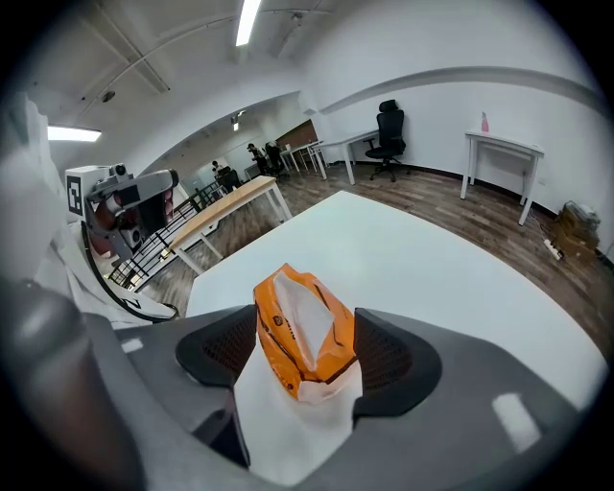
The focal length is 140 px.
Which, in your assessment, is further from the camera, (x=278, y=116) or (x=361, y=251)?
(x=278, y=116)

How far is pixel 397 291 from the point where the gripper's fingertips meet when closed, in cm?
15.4

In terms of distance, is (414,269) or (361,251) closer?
(414,269)

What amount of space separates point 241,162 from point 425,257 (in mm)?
6486

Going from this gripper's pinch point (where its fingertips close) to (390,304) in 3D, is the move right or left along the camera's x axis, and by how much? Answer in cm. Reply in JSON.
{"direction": "right", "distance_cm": 11.9}

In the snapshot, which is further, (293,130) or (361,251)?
(293,130)

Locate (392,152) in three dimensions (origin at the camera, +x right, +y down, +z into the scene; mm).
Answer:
(1122, -1166, 1574)

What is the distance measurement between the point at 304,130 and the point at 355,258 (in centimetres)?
436.5

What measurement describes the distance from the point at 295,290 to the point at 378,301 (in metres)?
0.12

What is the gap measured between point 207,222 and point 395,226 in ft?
4.32

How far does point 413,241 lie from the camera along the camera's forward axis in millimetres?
222

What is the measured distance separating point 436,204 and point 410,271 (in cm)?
155.1

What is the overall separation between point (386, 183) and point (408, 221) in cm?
191.7

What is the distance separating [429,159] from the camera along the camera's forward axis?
4.801ft

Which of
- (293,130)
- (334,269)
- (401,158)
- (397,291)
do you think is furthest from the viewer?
(293,130)

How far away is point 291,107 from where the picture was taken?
10.129 ft

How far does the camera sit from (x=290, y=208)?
2.37 m

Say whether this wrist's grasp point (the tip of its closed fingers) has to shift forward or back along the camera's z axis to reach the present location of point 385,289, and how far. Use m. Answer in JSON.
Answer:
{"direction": "forward", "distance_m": 0.083}

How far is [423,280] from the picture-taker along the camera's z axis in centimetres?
16.9

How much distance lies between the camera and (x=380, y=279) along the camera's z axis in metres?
0.20

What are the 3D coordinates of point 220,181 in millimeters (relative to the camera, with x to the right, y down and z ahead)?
(-2029, -1376, 2908)

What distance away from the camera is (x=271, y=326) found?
134mm

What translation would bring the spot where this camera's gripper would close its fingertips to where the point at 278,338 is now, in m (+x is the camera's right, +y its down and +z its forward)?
(-0.021, 0.042, 0.017)

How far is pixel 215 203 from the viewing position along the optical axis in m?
1.49

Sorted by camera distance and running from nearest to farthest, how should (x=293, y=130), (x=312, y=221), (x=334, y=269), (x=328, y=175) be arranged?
(x=334, y=269) → (x=312, y=221) → (x=328, y=175) → (x=293, y=130)

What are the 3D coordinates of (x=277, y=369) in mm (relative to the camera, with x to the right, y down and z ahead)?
(-29, 124, 111)

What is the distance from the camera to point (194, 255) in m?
2.63
